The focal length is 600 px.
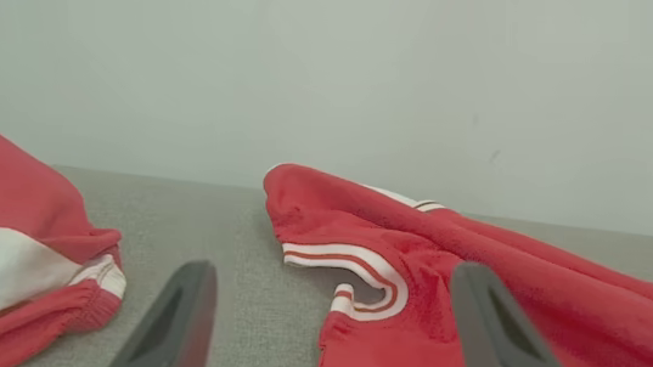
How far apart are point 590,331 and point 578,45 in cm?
42.2

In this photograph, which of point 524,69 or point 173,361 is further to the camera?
point 524,69

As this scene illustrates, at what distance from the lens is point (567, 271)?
1.027 ft

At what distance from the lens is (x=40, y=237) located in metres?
0.263

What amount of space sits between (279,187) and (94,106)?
1.126 ft

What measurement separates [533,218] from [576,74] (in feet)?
0.545

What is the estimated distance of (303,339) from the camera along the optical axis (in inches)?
11.41

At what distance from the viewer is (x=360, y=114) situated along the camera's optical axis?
0.646 metres

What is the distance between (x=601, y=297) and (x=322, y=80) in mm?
398

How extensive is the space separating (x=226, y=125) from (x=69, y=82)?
0.165 m

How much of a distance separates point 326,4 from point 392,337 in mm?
406

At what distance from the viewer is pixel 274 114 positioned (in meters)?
0.640

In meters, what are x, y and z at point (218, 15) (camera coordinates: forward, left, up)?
(0.603, 0.106, 0.164)

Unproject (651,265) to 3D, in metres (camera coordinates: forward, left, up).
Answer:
(0.451, -0.251, -0.063)

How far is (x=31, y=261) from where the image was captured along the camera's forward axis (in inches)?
10.01

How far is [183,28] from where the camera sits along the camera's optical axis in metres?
0.605

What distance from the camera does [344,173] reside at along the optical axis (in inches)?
26.25

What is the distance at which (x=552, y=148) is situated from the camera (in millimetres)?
673

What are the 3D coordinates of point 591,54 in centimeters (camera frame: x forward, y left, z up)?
(64.0, -27.8, 13.4)

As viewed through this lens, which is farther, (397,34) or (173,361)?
(397,34)
